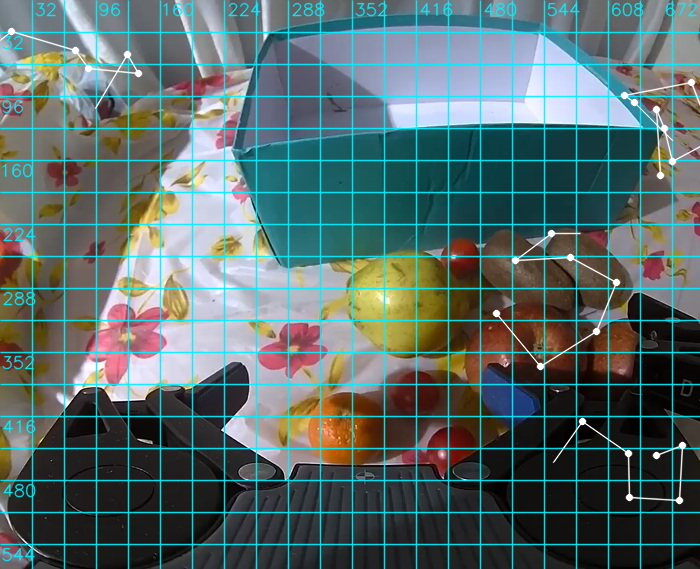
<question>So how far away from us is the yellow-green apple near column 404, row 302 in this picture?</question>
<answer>18.1 centimetres</answer>
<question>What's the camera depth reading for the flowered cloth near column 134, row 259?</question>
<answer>28.5 centimetres</answer>
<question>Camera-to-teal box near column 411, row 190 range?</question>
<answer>20.4 centimetres</answer>
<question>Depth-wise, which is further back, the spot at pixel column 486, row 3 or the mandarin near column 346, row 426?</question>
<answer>the spot at pixel column 486, row 3</answer>
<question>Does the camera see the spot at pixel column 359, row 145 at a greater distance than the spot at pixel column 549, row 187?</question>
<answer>no</answer>
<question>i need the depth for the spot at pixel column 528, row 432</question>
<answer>6.6 centimetres</answer>
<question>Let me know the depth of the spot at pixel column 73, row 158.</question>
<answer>31.1 centimetres</answer>
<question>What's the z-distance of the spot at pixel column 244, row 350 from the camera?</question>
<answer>23.4 centimetres</answer>
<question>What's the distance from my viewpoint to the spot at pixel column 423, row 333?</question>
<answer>18.5 centimetres</answer>
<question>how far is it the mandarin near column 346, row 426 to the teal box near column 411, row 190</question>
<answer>13.4 centimetres</answer>
